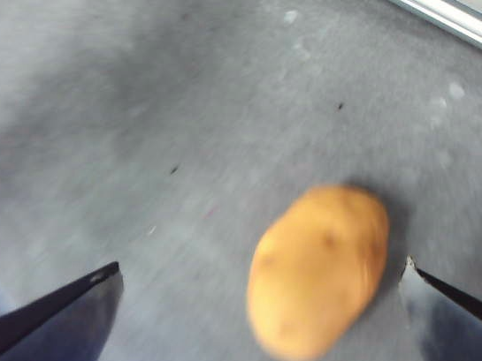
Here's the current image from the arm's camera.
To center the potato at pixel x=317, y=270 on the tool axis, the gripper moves 26 mm to the right and 28 mm down.
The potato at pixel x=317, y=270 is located 60 mm from the end effector's fingertips.
